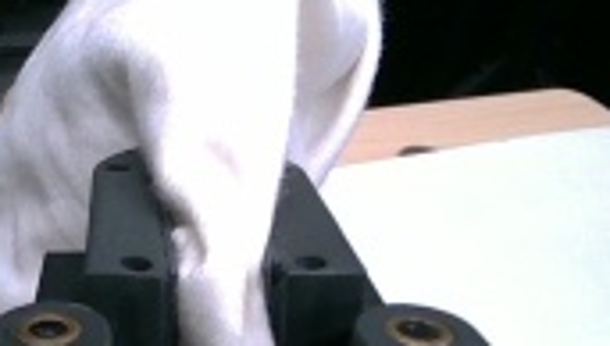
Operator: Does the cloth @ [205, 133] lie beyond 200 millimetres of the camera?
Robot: no
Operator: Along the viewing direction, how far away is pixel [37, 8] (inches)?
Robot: 83.3 inches
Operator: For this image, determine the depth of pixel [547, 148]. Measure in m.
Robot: 0.704 metres
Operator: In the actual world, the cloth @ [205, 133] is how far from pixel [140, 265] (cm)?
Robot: 2.2 centimetres
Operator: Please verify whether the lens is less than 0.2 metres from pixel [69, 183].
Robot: yes
